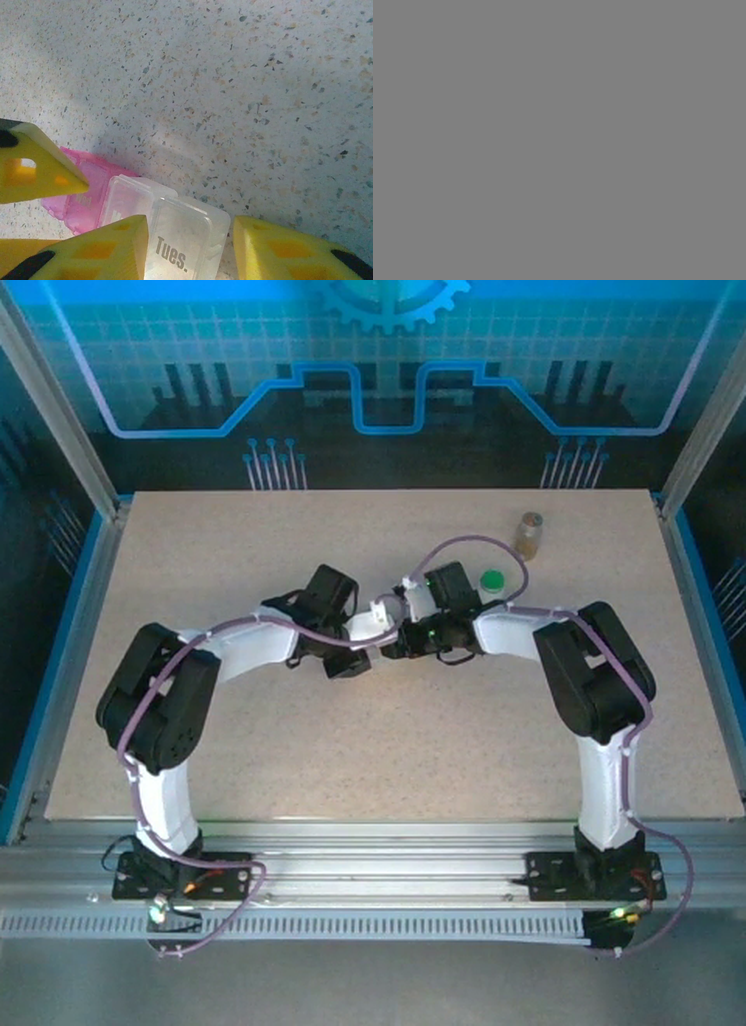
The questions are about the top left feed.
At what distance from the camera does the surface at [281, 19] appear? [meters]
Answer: 0.101m
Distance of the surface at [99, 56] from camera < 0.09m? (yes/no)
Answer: no
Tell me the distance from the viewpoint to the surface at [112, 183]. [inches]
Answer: 4.2in
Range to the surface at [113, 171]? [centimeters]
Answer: 11.3cm
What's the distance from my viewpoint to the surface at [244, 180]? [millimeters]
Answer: 100mm
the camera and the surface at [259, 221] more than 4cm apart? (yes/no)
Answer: yes
